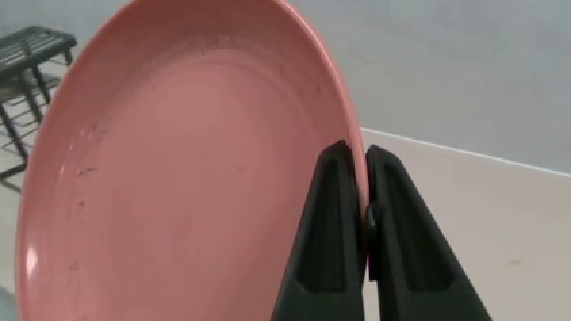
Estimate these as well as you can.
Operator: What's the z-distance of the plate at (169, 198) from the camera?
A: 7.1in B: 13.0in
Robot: A
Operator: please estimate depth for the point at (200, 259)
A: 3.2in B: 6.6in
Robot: B
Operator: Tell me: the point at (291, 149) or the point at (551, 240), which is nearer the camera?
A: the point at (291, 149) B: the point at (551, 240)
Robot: A
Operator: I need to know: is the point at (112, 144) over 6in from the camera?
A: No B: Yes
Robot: B
